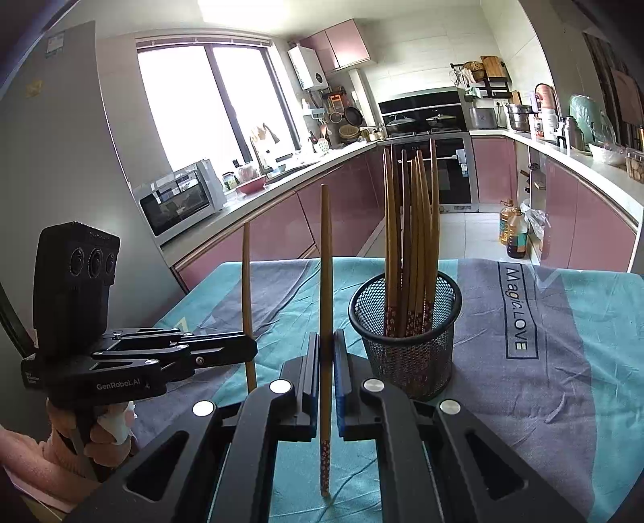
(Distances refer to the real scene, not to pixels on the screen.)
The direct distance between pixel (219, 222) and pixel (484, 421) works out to 92.0 cm.
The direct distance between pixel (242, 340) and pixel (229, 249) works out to 79.5 cm.
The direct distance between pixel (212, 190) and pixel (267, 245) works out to 34.3 cm.
